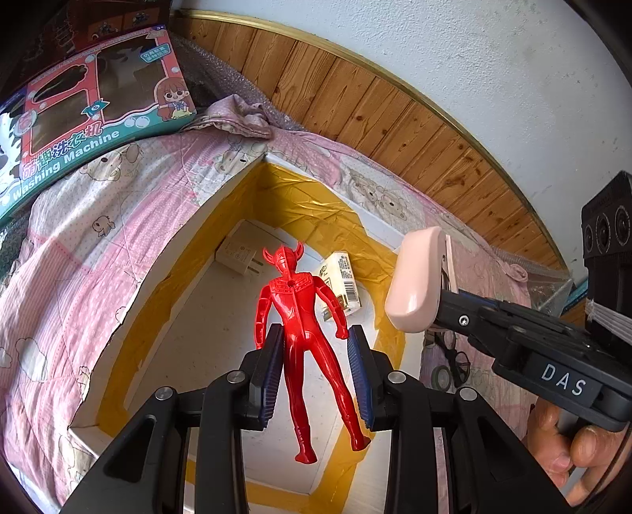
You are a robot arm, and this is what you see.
Question: Which is more close to camera, the surface at [442, 359] or the surface at [414, 140]?
Answer: The closer one is the surface at [442, 359].

Question: Which of the surface at [170, 359] and the surface at [281, 127] is at the front, depth-wise?
Answer: It looks like the surface at [170, 359] is nearer.

Question: Depth to the surface at [374, 121], please. No need to be exact.
Answer: It's roughly 18 in from the lens.

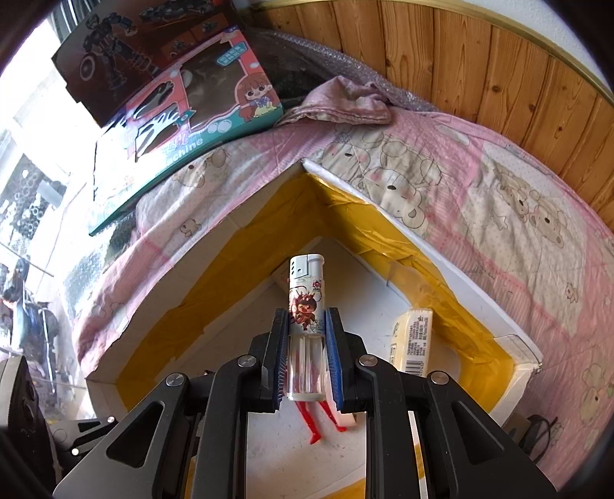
Question: Which is more close to camera, the surface at [316, 54] or the surface at [449, 334]?
Answer: The closer one is the surface at [449, 334].

Question: Which of the surface at [312, 324] and the surface at [147, 166] is at the front, depth-wise?
Answer: It looks like the surface at [312, 324] is nearer.

Question: Depth to the surface at [110, 321], please. No need to be exact.
Answer: It's roughly 12 in from the lens.

